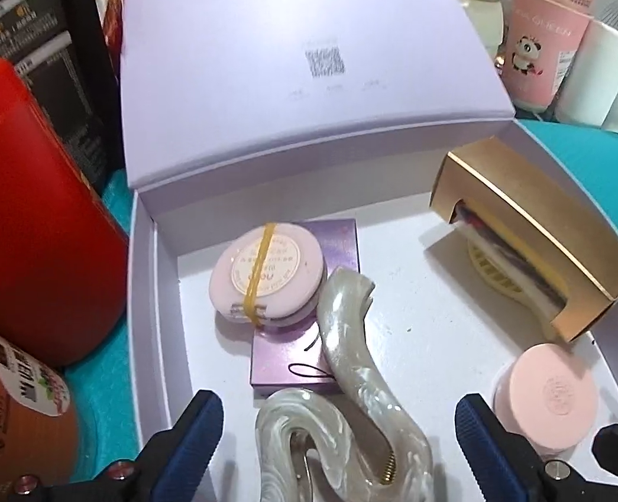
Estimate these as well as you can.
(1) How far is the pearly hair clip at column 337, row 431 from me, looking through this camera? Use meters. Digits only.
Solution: 0.105
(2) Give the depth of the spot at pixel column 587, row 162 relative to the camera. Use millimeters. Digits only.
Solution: 245
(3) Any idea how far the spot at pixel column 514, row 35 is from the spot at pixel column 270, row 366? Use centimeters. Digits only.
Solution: 36.7
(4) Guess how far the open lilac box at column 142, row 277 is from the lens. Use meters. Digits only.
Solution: 0.145
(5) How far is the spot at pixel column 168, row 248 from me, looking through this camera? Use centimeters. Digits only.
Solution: 19.3
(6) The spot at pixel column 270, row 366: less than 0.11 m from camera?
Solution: no
